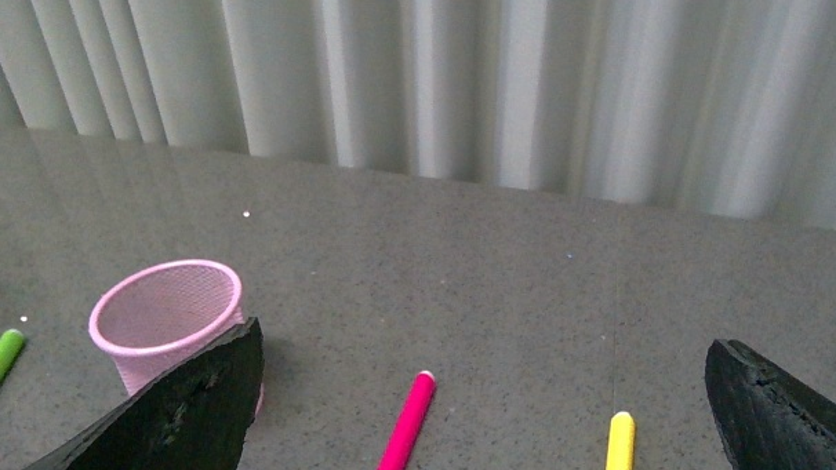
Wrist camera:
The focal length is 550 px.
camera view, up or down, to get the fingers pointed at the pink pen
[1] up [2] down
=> 2
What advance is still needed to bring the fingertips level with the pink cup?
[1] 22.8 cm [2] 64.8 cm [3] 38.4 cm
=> 1
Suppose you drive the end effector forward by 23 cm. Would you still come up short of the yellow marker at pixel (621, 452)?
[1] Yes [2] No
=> 2
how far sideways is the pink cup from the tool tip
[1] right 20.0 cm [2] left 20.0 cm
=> 2
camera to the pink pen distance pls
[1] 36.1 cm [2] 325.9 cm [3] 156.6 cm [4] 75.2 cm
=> 1
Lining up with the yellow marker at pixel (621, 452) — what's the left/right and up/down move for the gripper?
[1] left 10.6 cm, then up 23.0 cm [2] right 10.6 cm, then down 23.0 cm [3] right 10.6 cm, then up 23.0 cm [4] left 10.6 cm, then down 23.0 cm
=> 2
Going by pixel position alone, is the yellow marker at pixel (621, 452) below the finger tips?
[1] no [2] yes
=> 2
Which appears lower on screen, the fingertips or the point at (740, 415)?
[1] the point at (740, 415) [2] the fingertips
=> 1
